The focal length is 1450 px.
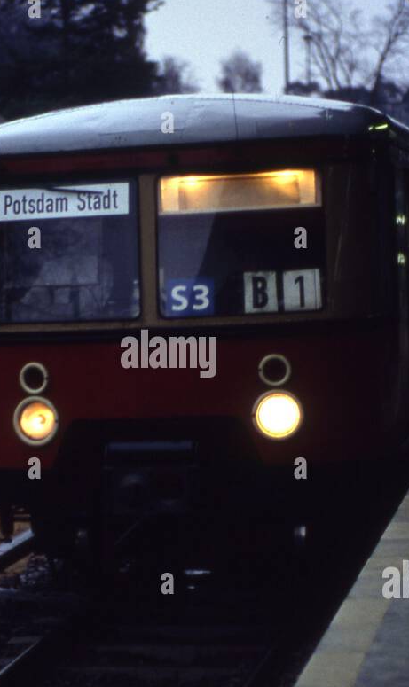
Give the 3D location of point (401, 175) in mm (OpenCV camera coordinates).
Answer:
(1309, -1114, 9714)

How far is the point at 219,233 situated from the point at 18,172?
1229mm

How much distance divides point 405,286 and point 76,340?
2.69m

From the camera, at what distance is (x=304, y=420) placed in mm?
8045

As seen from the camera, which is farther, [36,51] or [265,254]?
[36,51]

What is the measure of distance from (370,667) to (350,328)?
284 cm

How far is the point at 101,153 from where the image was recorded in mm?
8227

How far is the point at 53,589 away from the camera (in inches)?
371

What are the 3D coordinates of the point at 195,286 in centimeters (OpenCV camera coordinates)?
(-5, -32, 813)

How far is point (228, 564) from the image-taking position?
354 inches

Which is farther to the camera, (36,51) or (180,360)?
(36,51)

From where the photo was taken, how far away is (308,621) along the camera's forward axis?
8371 millimetres

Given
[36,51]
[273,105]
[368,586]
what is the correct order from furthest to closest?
1. [36,51]
2. [273,105]
3. [368,586]

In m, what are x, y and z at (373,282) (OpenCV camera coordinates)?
(0.97, -0.35, 8.33)

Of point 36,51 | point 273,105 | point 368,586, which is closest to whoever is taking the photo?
point 368,586

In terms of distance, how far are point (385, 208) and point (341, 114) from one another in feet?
2.55

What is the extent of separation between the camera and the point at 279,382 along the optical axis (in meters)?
8.04

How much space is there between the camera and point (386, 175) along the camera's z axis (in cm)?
877

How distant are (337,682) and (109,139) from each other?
3825 millimetres

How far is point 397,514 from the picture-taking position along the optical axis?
27.9 feet

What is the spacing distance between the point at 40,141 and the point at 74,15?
131 feet

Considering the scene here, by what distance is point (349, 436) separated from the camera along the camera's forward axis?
8134mm
